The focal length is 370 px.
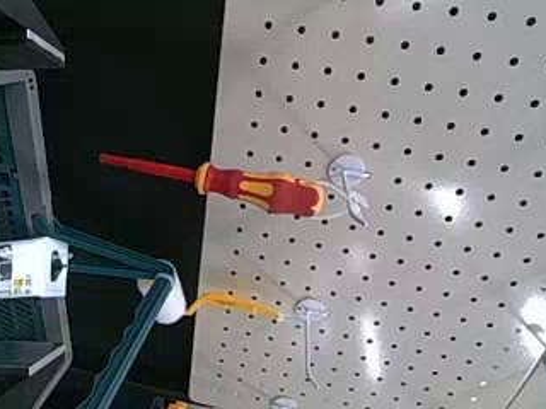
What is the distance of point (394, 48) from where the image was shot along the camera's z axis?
31.8 cm

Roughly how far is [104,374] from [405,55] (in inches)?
12.92

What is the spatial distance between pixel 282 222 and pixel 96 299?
0.924 ft

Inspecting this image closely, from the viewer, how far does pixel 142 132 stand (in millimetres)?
378

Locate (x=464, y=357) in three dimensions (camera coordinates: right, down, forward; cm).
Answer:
(22.2, 17.8, 44.2)

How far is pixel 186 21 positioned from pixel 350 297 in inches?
13.05

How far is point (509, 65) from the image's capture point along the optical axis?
315mm

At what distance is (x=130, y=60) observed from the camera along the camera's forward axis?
35.1 cm

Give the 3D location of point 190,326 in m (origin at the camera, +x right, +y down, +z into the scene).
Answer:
(-0.110, 0.162, 0.483)

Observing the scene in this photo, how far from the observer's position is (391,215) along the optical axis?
0.379m

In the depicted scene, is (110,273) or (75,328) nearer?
(110,273)

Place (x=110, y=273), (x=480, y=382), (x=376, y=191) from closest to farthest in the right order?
(x=110, y=273)
(x=376, y=191)
(x=480, y=382)

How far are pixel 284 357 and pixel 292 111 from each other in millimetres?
309

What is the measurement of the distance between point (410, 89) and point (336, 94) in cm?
6.2

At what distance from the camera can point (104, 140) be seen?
1.268 ft

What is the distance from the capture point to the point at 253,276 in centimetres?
42.6

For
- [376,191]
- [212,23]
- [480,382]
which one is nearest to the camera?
[212,23]

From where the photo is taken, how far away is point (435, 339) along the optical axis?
0.436 m

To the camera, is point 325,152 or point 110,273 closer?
point 110,273

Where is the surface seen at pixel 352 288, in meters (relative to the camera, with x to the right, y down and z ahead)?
(0.087, 0.094, 0.418)

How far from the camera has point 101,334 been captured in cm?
50.4

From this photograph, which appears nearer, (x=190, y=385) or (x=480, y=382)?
(x=480, y=382)

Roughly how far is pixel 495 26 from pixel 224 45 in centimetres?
22.0
